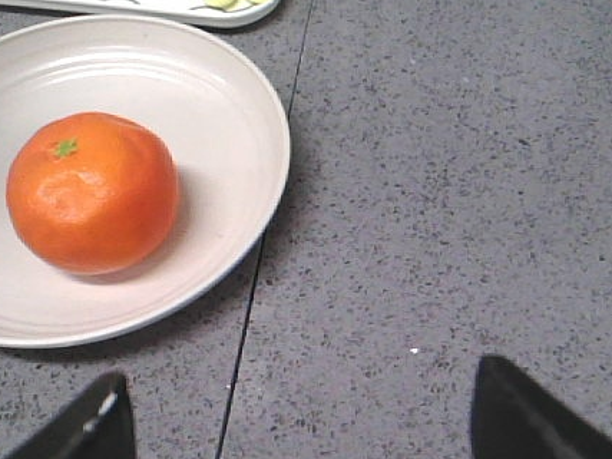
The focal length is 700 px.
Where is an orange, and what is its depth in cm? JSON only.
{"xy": [92, 191], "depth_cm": 28.4}
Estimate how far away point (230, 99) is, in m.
0.37
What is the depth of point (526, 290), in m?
0.31
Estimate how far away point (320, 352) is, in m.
0.30
